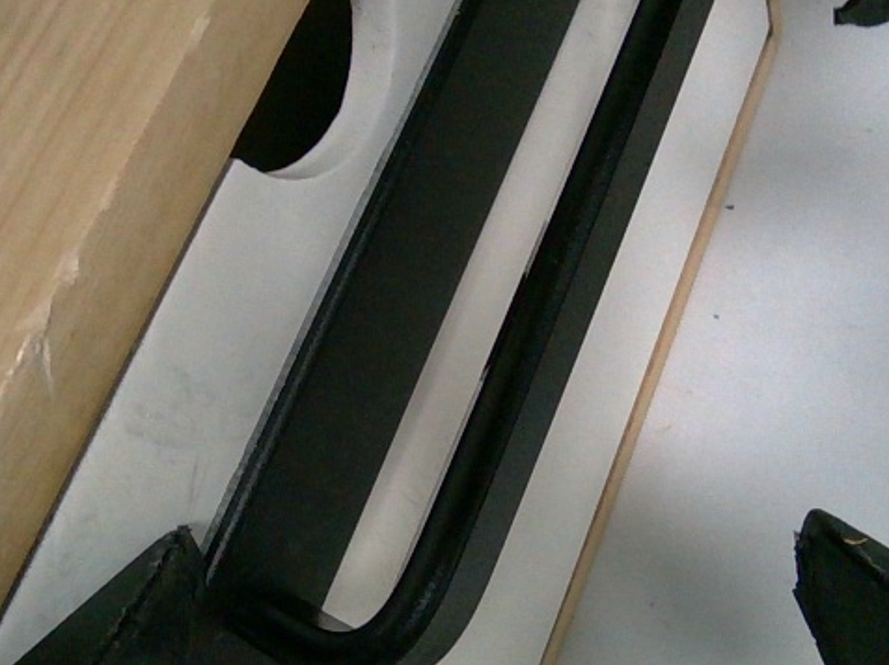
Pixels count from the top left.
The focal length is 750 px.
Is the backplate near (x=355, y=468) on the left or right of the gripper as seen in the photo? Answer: left
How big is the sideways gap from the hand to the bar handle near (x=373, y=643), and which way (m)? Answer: 0.013 m left
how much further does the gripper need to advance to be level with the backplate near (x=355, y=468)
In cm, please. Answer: about 1.6 cm
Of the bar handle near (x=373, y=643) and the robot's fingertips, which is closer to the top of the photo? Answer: the robot's fingertips
